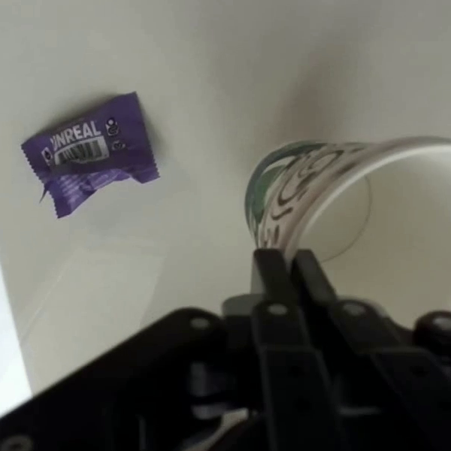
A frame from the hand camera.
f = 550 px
Give me a length estimate for the sachet.
~2.7 inches.
Set the gripper width for the sachet: how wide is it?
~1.6 inches.
